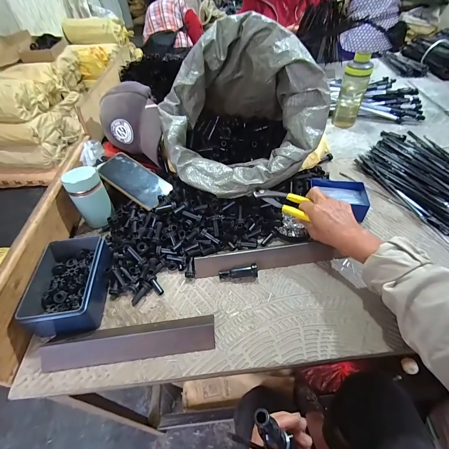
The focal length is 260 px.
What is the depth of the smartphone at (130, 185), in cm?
55.5
